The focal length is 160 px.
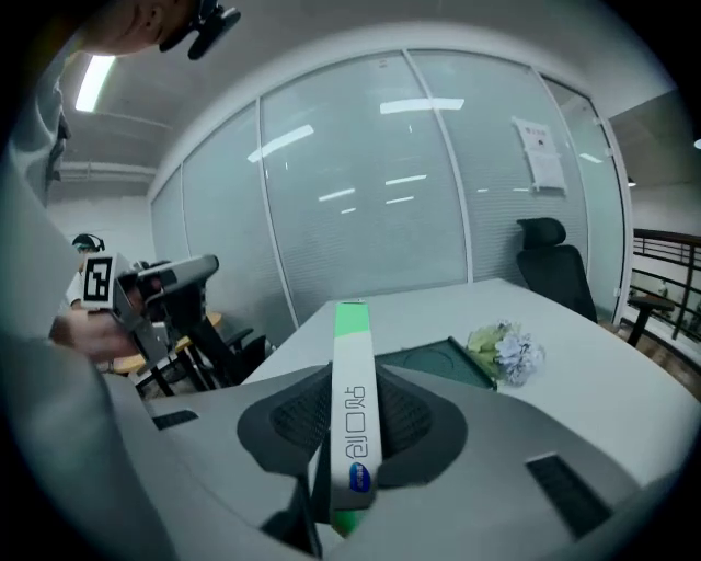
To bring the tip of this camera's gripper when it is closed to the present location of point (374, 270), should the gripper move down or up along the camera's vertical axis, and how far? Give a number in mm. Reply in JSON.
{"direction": "up", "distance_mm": 118}

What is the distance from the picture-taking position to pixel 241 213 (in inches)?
42.28

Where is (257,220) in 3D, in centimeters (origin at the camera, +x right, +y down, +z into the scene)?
(-67.5, -43.5, 105.7)

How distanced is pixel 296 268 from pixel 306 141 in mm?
848

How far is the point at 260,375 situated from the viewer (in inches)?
15.24

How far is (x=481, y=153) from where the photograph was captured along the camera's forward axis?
668 millimetres

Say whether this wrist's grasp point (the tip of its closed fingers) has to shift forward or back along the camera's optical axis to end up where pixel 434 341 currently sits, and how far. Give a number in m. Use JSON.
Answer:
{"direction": "forward", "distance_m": 0.310}

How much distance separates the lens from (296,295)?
44.31 inches

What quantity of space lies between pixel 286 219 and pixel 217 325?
0.883 m

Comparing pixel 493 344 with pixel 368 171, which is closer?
pixel 493 344

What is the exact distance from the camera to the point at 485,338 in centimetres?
26.5

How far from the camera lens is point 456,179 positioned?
738mm

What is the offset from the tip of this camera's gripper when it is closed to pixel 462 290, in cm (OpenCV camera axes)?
(54.7, -0.6, 61.2)

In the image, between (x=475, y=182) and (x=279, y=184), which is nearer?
(x=475, y=182)

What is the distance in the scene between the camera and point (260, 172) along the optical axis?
96.7cm

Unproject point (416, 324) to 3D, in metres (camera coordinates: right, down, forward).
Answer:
(0.216, 0.145, 0.521)

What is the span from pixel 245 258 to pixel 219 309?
710 mm

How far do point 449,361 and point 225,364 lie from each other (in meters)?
0.891

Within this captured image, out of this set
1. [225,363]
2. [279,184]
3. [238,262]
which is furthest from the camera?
[238,262]

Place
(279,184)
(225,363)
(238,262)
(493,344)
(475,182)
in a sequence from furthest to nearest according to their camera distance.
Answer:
(238,262)
(279,184)
(475,182)
(225,363)
(493,344)

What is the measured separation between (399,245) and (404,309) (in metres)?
0.396

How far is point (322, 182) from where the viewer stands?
90.5 cm

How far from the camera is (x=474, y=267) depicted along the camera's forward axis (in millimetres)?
824

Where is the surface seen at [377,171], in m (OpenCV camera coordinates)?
(0.143, -0.620, 0.829)

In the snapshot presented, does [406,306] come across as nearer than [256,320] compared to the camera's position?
Yes

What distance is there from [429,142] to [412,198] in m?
0.363

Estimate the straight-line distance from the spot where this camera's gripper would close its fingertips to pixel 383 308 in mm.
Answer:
638
